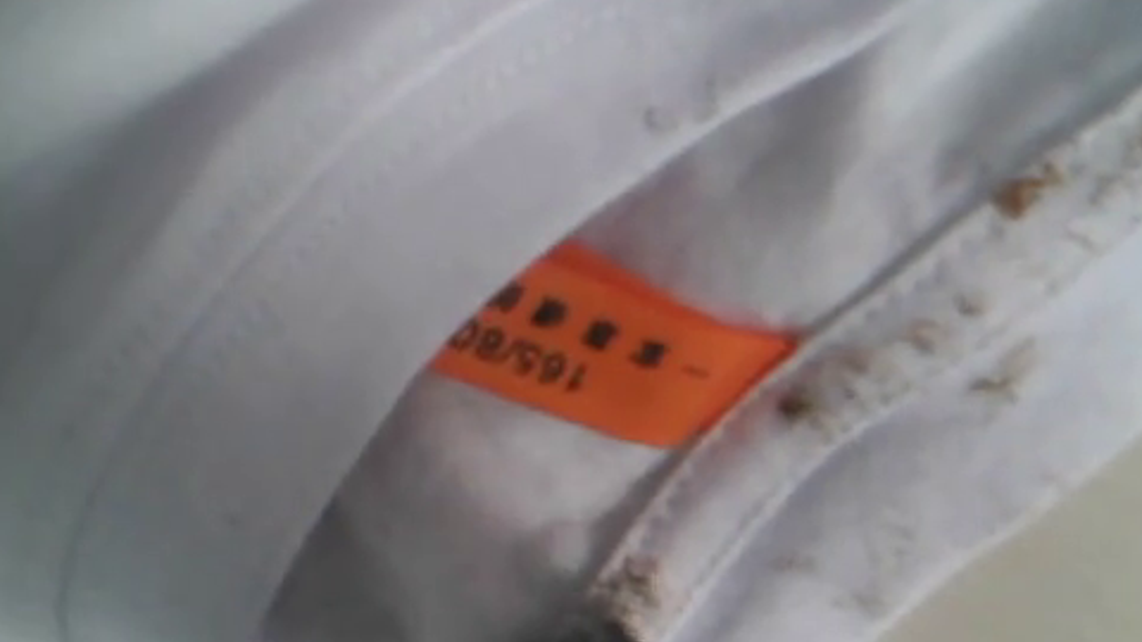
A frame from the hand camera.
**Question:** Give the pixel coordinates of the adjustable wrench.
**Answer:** I can't answer that: there isn't an adjustable wrench in the photo.

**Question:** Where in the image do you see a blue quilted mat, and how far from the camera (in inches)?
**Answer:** I don't see the blue quilted mat anywhere in the frame.

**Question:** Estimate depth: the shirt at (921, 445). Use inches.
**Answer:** 4.2 inches

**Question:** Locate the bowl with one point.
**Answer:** I don't see a bowl.

